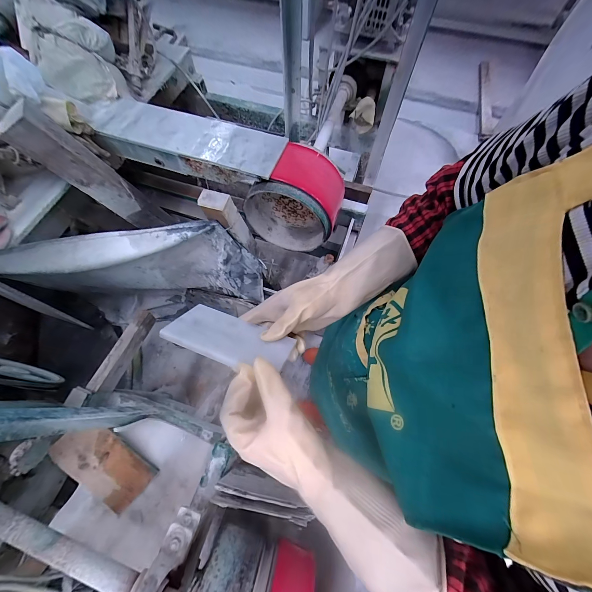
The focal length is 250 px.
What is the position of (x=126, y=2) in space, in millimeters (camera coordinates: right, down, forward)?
(-497, -864, 749)

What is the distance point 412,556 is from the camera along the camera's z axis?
0.674 feet

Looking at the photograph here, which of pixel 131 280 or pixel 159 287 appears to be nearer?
pixel 131 280

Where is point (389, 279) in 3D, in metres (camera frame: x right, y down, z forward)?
(0.129, -0.022, 0.352)

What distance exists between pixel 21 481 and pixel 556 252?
1.017 m

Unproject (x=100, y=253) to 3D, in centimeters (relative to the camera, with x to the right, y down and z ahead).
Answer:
(-53.0, -11.6, 69.1)

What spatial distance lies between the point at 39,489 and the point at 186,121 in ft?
3.402

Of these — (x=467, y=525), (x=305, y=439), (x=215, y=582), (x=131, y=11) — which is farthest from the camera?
(x=131, y=11)

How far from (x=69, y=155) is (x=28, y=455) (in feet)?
2.277

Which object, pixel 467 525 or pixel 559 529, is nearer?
pixel 559 529

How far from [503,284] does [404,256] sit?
17.2cm

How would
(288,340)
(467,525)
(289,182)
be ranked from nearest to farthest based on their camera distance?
(467,525) → (288,340) → (289,182)

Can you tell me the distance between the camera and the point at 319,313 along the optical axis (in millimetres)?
345

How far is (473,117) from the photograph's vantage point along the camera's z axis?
1.790 meters

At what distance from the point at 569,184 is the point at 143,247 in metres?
0.801

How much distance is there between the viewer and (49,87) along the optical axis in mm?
663

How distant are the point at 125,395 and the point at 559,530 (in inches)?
38.34

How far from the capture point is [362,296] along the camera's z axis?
353 mm

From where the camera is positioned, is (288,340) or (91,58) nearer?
(288,340)

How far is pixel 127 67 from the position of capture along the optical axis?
2.673 ft

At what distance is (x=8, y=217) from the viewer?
674 millimetres

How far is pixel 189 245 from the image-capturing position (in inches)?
30.92

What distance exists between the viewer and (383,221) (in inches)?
60.55
